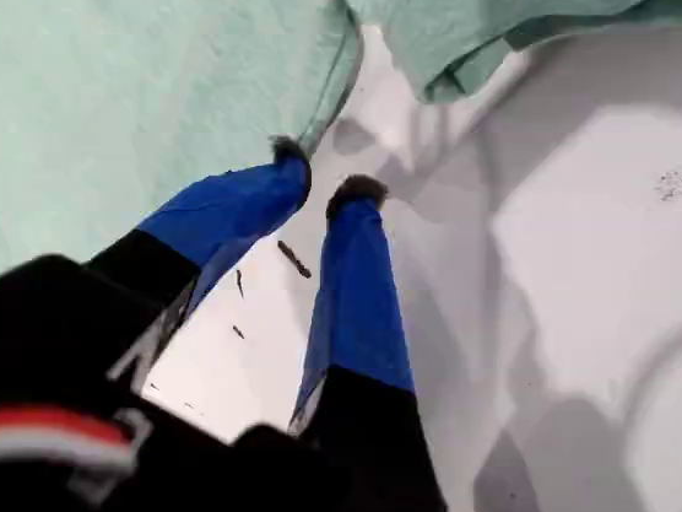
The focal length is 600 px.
<question>Judge whether the point at (410, 307) lies more than 30 cm away from the camera. Format: JSON</question>
<answer>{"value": false}</answer>
<question>Roughly how far is the point at (439, 96) from the point at (285, 400) in the actual scene (cm)? Format: JSON</question>
<answer>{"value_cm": 14.3}</answer>
<question>Could you check if the point at (329, 173) is closer to the camera than 8 cm? Format: JSON</question>
<answer>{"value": false}</answer>
